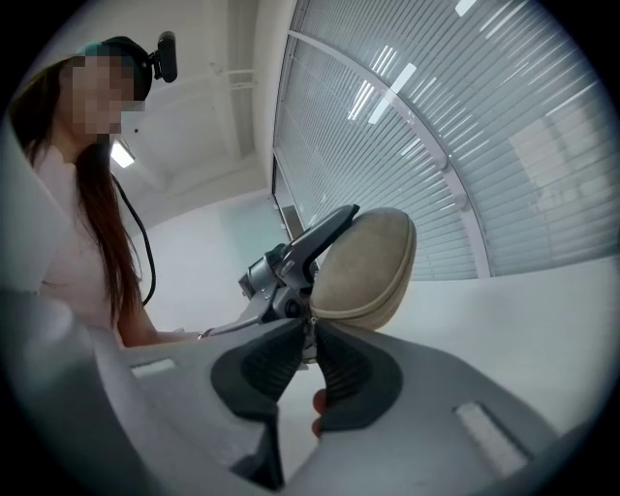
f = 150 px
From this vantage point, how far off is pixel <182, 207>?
6.6ft
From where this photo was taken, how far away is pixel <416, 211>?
1.2ft
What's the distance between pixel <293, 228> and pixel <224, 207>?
3.8ft
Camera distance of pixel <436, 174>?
0.9ft
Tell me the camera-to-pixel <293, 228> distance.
7.3ft
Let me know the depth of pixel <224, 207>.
6.8ft
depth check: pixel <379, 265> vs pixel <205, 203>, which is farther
Pixel <205, 203>
